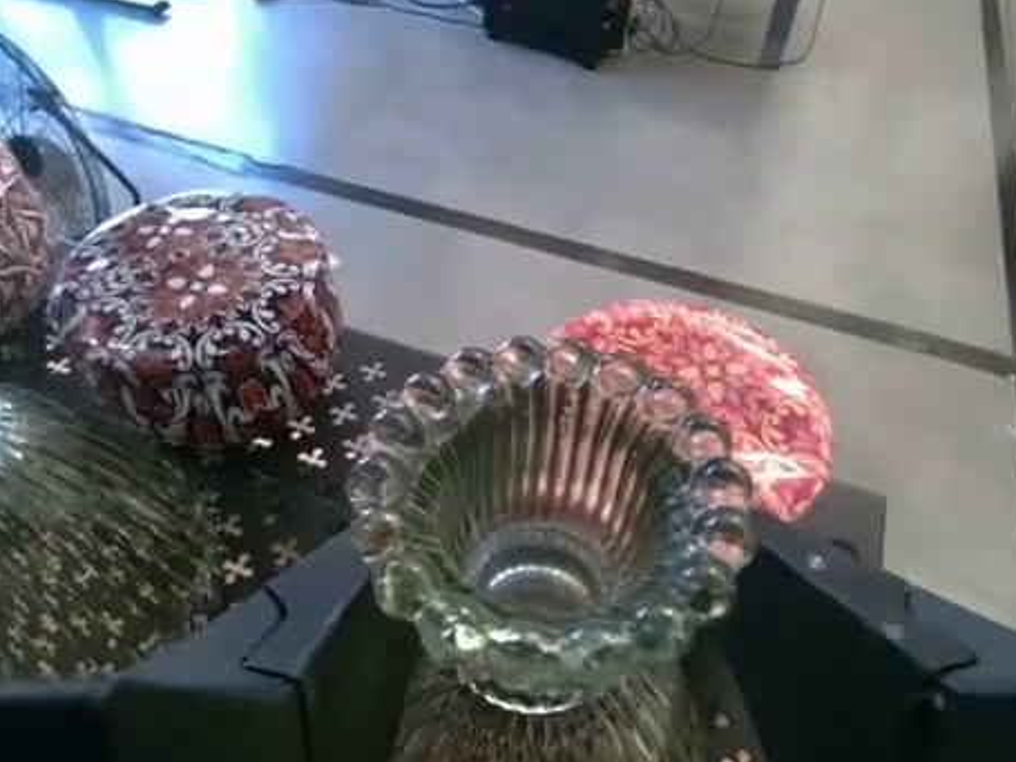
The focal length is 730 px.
Question: Determine whether the round patterned tin holder seen at column 197, row 322 is wider than 2 centimeters.
Answer: Yes

Question: Depth reading at the round patterned tin holder seen at column 197, row 322? (Unit: centimetres) No need to be exact.
Answer: 15 centimeters

